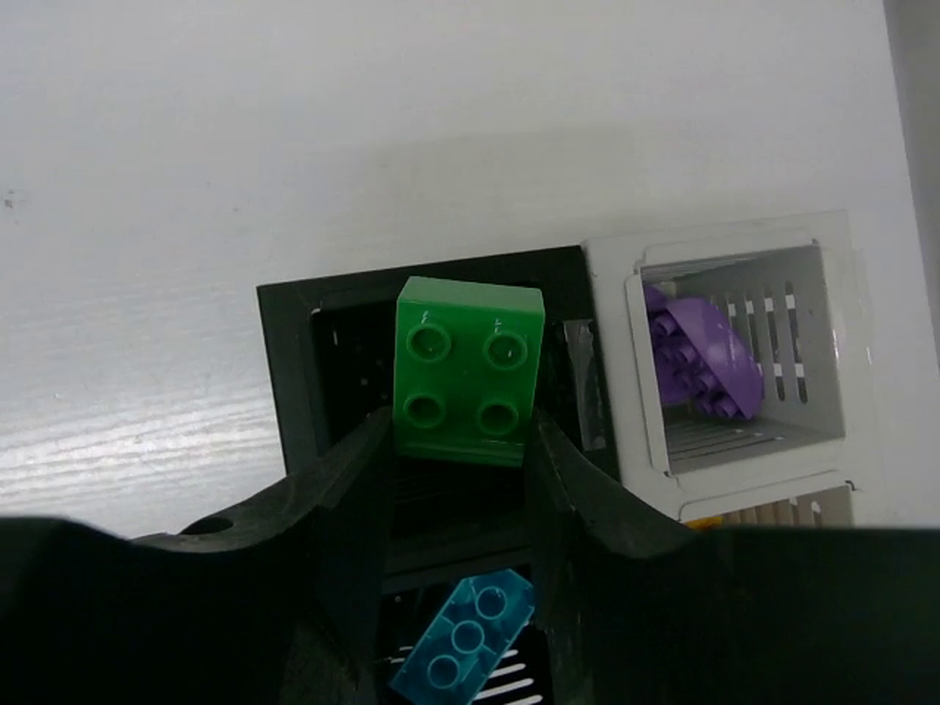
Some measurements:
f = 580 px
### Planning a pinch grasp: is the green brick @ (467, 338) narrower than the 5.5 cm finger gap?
yes

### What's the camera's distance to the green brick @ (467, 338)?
about 12.1 cm

